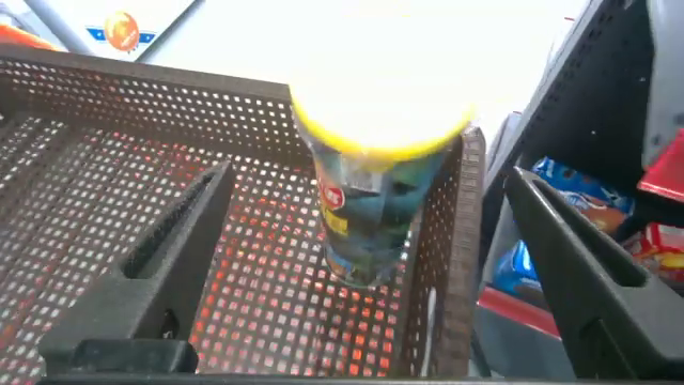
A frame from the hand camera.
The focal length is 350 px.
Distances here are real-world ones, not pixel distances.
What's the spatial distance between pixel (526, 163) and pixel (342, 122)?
629 millimeters
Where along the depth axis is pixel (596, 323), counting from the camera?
81 millimeters
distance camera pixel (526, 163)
641 millimeters
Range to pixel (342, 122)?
115 millimeters
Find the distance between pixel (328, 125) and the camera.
114 millimeters
